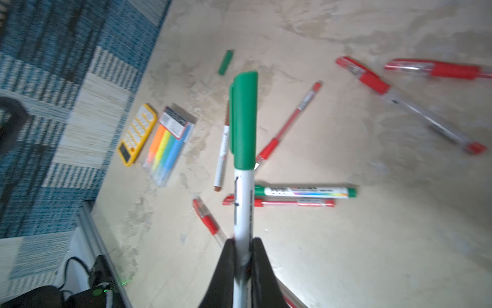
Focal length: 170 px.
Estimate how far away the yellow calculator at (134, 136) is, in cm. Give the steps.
True size ≈ 14.1 cm
Opposite edges: (122, 159), (150, 108)
Size in pixels = √((150 - 122)² + (159 - 108)²) = 58 px
Distance from the camera = focal length · true size / size in pixels = 170 · 14.1 / 58 = 41.3 cm
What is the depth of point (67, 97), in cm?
45.5
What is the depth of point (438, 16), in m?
0.18
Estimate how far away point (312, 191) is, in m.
0.20
